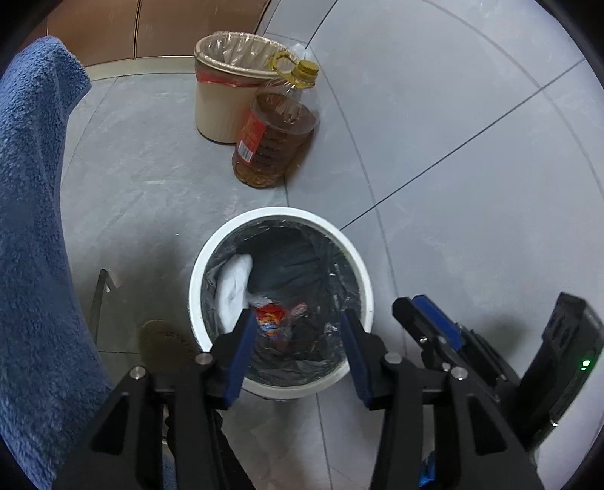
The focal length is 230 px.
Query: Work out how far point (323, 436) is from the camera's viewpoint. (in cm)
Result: It's about 45.8 centimeters away.
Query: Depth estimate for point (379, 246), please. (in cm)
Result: Around 33.5 centimeters.
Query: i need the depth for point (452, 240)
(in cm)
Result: About 22.1 centimeters.
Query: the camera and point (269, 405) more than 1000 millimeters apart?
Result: nope
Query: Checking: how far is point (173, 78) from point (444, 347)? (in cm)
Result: About 106.3 centimeters.
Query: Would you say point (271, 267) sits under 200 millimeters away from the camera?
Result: nope
